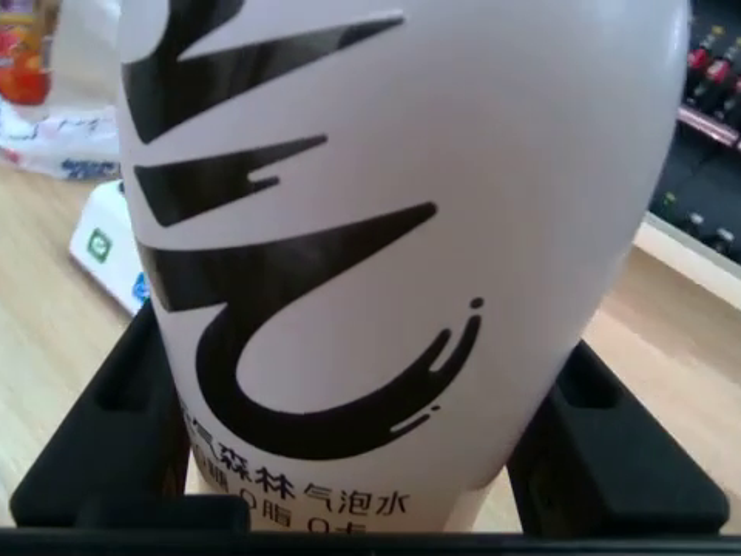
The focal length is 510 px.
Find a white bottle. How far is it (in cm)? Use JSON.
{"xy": [411, 264], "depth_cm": 5.6}
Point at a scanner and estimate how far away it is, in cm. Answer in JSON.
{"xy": [111, 254], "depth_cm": 31.9}
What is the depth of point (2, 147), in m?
0.375
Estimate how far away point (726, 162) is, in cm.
158.4
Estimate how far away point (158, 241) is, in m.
0.065
